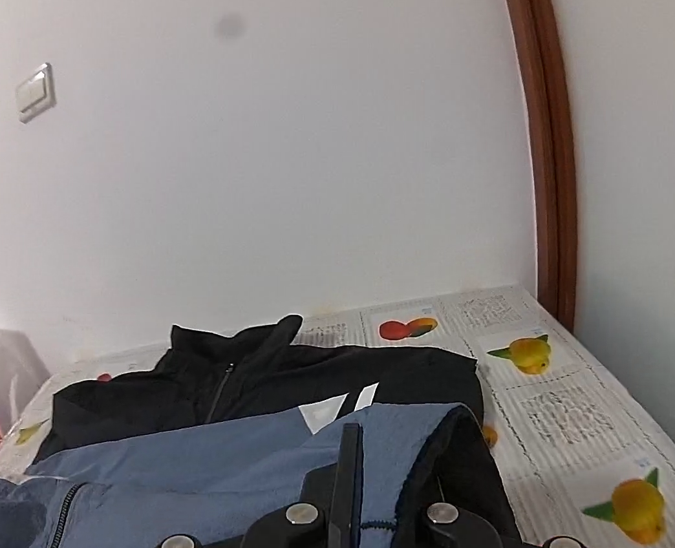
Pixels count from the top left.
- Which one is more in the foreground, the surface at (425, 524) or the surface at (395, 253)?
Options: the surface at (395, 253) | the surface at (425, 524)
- the surface at (425, 524)
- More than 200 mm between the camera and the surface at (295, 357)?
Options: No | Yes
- Yes
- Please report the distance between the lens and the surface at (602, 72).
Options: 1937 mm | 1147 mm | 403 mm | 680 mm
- 403 mm
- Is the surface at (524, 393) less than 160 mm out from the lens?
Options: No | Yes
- No
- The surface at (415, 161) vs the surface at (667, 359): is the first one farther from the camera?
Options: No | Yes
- Yes
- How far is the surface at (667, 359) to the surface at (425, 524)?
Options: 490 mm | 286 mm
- 490 mm
